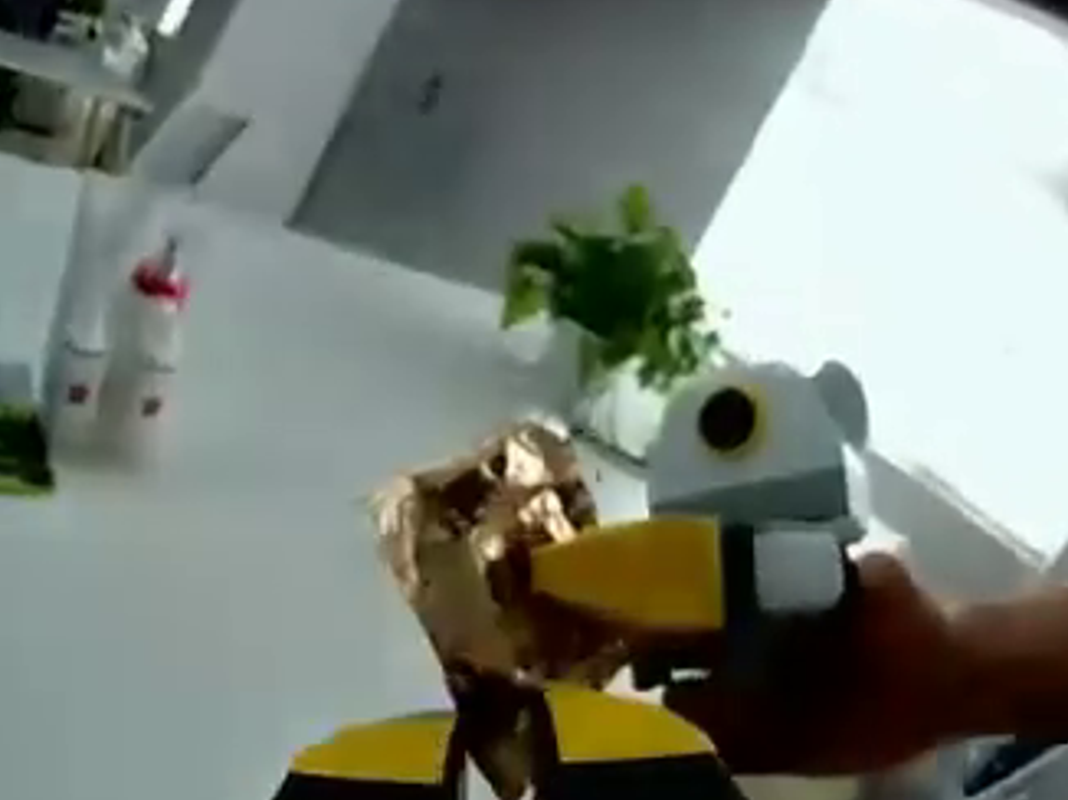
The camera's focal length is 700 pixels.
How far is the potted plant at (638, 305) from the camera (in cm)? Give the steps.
Physical span: about 28.6 cm
Endpoints: (560, 362), (693, 267)
Span in pixels = sqrt((693 - 560)^2 + (362 - 267)^2) = 163 px
Distance from the camera = focal length * physical span / span in pixels = 700 * 28.6 / 163 = 122.8 cm
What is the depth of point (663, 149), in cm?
273.7
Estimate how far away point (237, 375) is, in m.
0.661
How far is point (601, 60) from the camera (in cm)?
292.7
